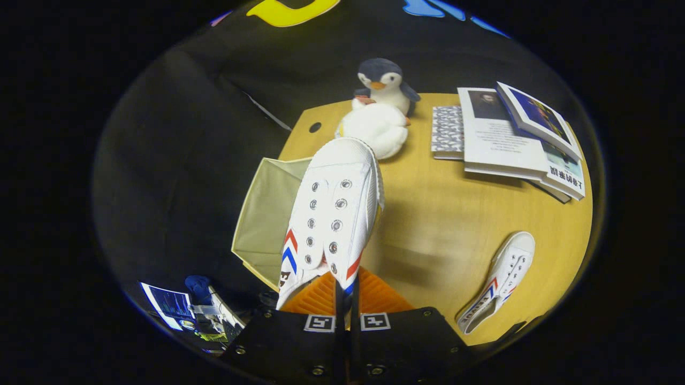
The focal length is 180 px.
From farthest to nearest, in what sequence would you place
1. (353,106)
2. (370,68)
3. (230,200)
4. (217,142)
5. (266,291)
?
(266,291)
(230,200)
(217,142)
(353,106)
(370,68)

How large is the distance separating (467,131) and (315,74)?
591 millimetres

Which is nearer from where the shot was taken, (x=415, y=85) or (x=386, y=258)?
(x=386, y=258)

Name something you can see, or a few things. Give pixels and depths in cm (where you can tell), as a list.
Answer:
- open beige storage box (265, 214): 41.7 cm
- white plush toy (377, 128): 33.6 cm
- round wooden table (444, 224): 30.8 cm
- white canvas shoe (332, 214)
- penguin plush (382, 83): 28.9 cm

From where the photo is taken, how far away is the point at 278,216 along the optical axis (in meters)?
0.457

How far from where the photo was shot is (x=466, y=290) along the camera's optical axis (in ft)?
0.782

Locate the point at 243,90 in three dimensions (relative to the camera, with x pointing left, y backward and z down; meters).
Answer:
(0.585, -0.655, -0.696)

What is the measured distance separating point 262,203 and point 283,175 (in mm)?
105

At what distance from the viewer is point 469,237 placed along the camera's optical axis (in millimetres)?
275

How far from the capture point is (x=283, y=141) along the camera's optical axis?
1.008 metres

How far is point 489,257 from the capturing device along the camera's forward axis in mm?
238

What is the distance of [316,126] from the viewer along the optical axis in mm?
618

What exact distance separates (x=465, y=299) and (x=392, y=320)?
0.316m

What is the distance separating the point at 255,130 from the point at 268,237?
77.1 cm

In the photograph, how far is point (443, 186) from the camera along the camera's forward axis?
329 mm

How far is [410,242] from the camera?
0.332 m

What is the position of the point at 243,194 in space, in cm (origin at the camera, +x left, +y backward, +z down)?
(60.7, -89.4, -3.4)

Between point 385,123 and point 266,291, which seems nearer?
point 385,123
